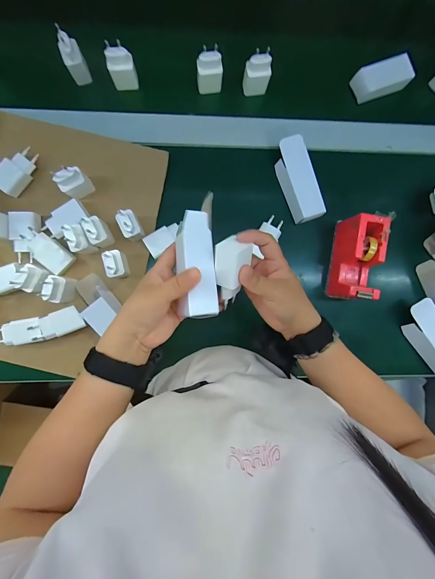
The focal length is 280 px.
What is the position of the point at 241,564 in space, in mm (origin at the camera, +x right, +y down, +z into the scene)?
(12, 134, 136)

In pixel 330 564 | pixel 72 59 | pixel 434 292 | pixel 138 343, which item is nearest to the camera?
pixel 330 564

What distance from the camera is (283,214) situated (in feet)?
1.623

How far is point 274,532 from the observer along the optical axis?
14.8cm

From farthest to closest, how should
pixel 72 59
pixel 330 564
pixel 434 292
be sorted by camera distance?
pixel 434 292, pixel 72 59, pixel 330 564

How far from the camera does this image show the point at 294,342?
329mm

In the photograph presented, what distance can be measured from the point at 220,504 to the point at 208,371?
19.3 centimetres

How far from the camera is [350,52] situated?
0.695m

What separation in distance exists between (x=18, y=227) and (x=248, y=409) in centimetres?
43.3

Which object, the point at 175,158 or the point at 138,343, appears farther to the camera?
the point at 175,158

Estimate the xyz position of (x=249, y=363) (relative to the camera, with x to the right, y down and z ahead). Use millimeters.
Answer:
(42, 97, 364)

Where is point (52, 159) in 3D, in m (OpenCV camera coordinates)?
(-0.277, -0.218, 0.467)

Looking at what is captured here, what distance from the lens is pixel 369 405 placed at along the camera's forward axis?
0.305 m

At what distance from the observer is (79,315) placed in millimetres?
433

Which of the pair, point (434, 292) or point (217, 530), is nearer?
point (217, 530)

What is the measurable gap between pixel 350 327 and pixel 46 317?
1.686ft

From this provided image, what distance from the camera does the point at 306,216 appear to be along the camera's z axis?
45.5 centimetres

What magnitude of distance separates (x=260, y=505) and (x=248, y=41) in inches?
35.69

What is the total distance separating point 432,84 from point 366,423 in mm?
613

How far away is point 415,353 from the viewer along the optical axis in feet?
1.630

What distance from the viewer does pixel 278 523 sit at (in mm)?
152

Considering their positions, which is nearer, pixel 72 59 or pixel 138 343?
pixel 138 343

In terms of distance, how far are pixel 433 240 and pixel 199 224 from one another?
45.4 cm
